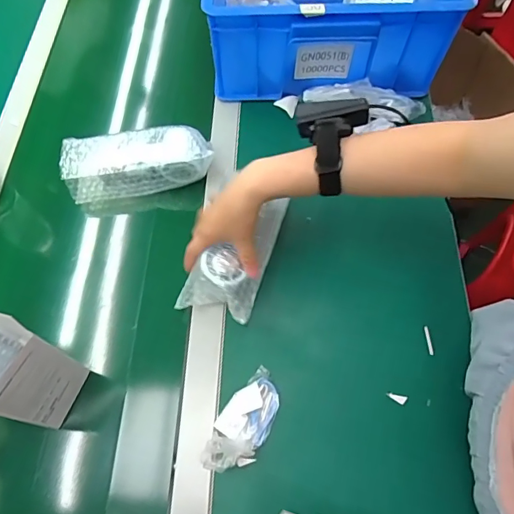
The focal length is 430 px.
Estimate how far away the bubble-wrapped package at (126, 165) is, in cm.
61.5
